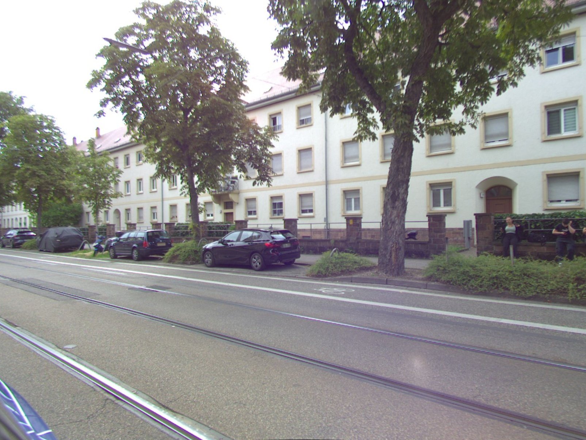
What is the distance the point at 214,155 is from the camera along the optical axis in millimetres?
15023

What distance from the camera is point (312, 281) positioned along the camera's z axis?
1058cm

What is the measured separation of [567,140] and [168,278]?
56.0 ft

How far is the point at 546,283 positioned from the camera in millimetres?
7172

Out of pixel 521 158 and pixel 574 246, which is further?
pixel 521 158

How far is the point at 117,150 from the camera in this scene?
41.7 m

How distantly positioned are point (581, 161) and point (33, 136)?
35036 millimetres

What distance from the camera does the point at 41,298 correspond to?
27.9 ft

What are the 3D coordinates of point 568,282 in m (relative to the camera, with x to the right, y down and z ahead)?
(5.45, 1.20, 7.05)

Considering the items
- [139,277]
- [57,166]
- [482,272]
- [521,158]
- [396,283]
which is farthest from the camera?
[57,166]

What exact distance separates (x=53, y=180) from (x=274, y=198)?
1720 cm

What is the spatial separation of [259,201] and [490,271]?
21.1 meters

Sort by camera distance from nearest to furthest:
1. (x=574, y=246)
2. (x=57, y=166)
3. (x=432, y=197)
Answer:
(x=574, y=246), (x=432, y=197), (x=57, y=166)

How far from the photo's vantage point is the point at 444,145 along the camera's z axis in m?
19.0

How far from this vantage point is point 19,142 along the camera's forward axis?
2841 centimetres

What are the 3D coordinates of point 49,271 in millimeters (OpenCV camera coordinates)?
(-9706, 1980, 14928)

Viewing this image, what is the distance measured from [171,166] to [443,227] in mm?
13384

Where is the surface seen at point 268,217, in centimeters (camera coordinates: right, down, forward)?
(-181, -18, 2715)

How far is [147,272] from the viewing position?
549 inches

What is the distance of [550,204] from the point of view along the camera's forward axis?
1604 cm

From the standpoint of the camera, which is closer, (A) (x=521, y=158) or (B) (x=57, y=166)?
(A) (x=521, y=158)

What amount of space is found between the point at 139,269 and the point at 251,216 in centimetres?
1379

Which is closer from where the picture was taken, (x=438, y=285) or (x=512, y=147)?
(x=438, y=285)
